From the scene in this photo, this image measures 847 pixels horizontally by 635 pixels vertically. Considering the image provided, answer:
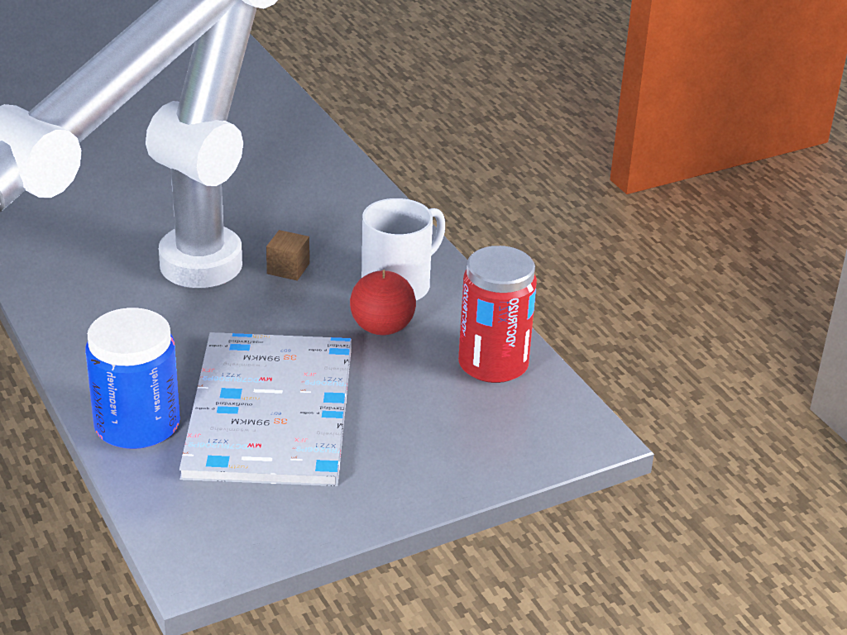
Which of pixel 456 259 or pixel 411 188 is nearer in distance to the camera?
pixel 456 259

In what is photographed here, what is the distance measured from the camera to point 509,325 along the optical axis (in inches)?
66.92

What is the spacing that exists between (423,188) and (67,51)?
1.420 meters

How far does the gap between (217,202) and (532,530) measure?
112.9 cm

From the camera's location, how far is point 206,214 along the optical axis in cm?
184.1

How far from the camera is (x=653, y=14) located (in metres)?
3.421

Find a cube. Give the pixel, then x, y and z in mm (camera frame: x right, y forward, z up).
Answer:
(288, 255), at (-161, 1882, 74)

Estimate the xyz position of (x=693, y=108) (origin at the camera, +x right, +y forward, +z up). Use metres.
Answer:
(0.621, 3.635, 0.481)

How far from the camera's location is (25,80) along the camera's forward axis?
2.288 meters

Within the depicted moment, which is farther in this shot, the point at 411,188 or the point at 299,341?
the point at 411,188

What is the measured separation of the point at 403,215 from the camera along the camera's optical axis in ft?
6.192

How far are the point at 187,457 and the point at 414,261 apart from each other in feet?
1.265

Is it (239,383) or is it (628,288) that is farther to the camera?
(628,288)

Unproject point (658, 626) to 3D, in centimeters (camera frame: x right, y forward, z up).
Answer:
(38.5, 258.4, -50.5)

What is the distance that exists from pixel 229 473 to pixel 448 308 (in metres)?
0.386

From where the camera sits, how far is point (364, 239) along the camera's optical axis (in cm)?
184.5

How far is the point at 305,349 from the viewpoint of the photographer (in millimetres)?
1766

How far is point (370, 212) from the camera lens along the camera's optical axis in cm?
186.4
